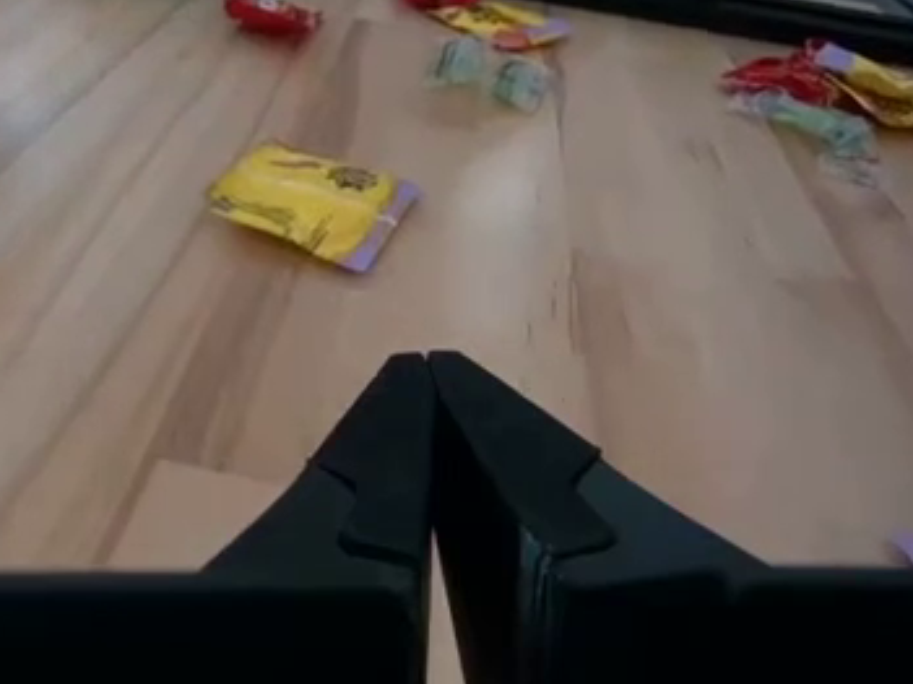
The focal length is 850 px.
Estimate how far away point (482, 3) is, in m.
0.640
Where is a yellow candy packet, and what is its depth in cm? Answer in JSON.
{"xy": [316, 201], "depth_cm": 36.1}
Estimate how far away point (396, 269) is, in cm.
35.0
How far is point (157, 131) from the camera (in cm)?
42.4
